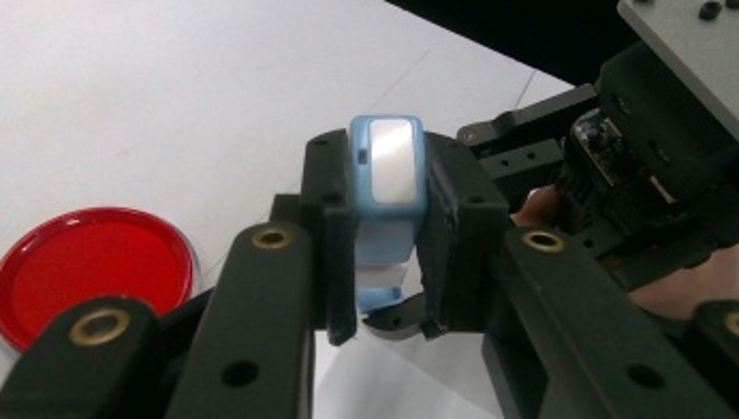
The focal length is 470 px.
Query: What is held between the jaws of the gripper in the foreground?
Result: A small blue-and-white object
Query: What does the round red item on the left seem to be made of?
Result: It seems to be made of shiny plastic.
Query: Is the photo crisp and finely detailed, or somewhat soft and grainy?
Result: It is somewhat soft and grainy.
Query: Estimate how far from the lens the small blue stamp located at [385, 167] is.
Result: approximately 10.2 centimetres
